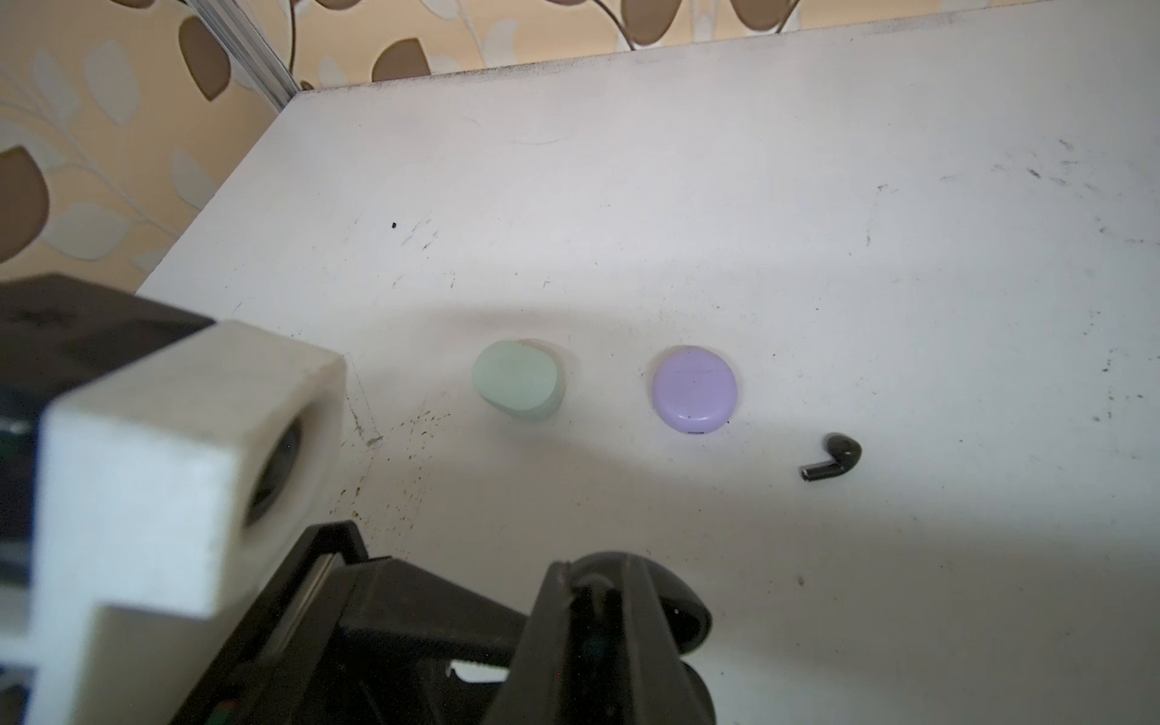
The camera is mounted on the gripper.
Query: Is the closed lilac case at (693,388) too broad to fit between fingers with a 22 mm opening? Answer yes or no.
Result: yes
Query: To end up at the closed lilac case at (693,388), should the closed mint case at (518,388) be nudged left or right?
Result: right
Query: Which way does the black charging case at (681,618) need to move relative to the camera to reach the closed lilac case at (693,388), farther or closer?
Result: farther
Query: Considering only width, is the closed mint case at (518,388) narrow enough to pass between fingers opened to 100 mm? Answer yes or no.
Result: yes
